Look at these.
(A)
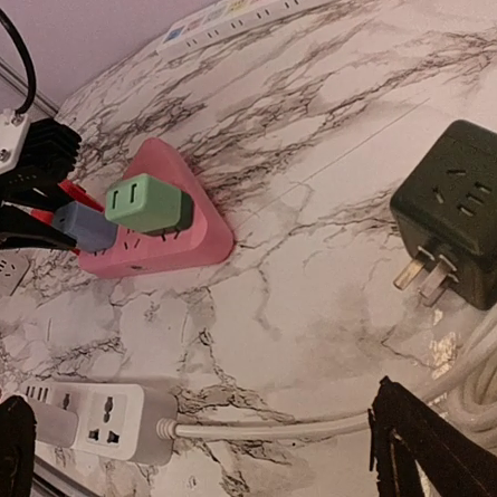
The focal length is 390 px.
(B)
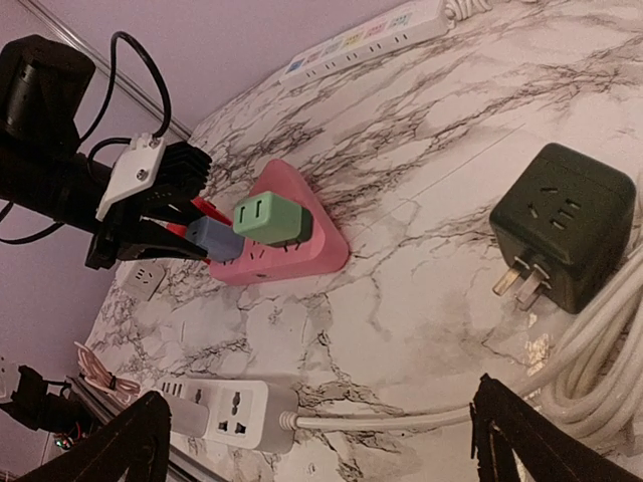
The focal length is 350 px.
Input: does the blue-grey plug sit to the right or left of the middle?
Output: Left.
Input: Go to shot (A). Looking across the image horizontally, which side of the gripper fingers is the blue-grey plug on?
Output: Left.
